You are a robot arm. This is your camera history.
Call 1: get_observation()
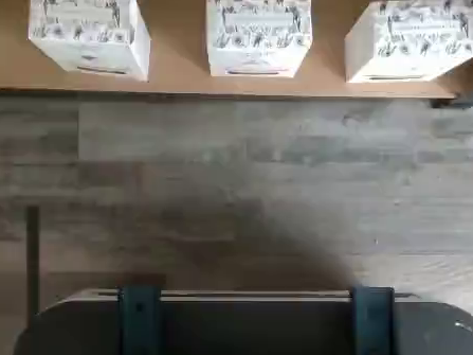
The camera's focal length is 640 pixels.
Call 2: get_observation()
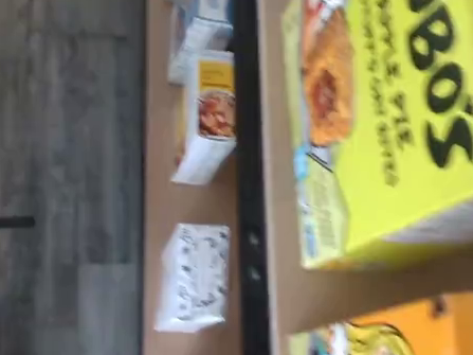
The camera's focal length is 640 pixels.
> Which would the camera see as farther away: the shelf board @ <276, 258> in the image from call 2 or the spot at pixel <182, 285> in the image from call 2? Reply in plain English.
The spot at pixel <182, 285> in the image from call 2 is the more distant one.
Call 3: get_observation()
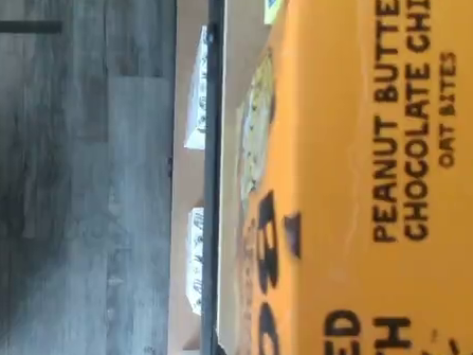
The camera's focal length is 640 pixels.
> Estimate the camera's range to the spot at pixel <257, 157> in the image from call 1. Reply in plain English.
It's roughly 100.6 centimeters from the lens.
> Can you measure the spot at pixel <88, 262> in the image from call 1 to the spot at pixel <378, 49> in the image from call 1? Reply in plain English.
Around 54.1 centimeters, point to point.
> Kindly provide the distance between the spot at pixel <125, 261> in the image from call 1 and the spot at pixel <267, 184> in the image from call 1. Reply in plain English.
About 25.4 centimeters, straight-line.
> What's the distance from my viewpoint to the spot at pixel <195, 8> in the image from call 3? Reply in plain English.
Maybe 92.4 centimeters.
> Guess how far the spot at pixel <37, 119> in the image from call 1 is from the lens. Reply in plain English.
Maybe 100.4 centimeters.
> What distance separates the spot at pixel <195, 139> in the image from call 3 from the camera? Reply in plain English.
I'd say 81.4 centimeters.
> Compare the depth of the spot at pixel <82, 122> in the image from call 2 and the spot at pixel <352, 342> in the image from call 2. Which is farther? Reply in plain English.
The spot at pixel <82, 122> in the image from call 2 is further.
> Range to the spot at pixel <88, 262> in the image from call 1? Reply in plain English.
99.2 centimeters.
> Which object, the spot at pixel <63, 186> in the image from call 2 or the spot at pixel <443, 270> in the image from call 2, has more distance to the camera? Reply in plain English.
That would be the spot at pixel <63, 186> in the image from call 2.
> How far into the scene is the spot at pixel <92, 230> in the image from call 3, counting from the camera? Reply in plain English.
I'd say 96.1 centimeters.
